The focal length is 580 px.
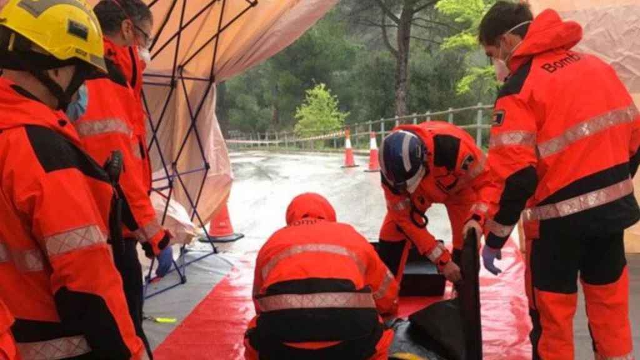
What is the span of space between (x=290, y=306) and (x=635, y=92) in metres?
3.63

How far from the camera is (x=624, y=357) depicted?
219cm

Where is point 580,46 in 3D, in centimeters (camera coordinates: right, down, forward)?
(195, -100, 433)

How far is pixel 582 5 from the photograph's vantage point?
14.3ft

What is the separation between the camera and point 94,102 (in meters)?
2.27

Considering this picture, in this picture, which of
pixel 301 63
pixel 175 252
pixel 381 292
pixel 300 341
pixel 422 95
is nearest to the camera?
pixel 300 341

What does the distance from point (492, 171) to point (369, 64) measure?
77.6ft

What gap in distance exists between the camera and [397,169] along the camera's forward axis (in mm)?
2766

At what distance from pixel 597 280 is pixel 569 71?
79 centimetres

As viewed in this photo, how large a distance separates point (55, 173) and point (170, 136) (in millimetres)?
3680

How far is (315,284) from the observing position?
192 cm

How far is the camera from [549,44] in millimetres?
2156

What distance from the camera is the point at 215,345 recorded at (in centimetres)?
326

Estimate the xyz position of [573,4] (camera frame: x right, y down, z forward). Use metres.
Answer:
(1.92, -1.33, 4.38)

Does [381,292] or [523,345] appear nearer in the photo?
[381,292]

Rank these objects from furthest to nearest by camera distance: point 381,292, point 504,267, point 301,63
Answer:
point 301,63
point 504,267
point 381,292

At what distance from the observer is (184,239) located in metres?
4.07

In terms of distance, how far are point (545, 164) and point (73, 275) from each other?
5.38ft

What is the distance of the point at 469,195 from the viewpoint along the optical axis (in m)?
3.32

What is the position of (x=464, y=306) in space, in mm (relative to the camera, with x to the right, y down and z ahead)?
(569, 498, 2277)

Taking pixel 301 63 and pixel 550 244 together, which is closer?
pixel 550 244

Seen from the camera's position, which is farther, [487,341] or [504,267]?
[504,267]

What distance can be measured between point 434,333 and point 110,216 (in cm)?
148
